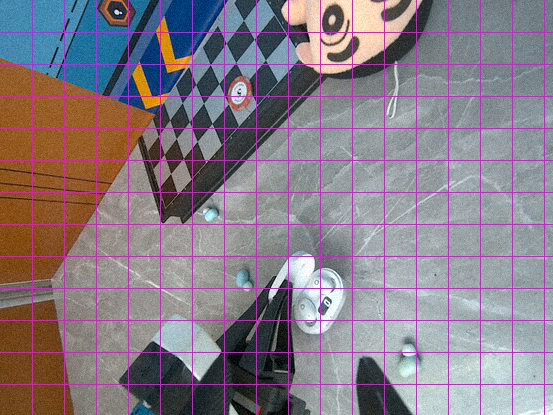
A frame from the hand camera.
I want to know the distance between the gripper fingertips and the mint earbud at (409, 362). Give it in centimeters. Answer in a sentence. The mint earbud at (409, 362) is located 21.3 cm from the end effector's fingertips.
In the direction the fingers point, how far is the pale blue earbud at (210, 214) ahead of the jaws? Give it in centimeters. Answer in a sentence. Measured along the approach axis, the fingertips are short of the pale blue earbud at (210, 214) by 31.1 cm.
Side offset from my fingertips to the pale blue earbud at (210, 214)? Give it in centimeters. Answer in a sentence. I need to move sideways to line up with the pale blue earbud at (210, 214), and the move is 11.7 cm left.
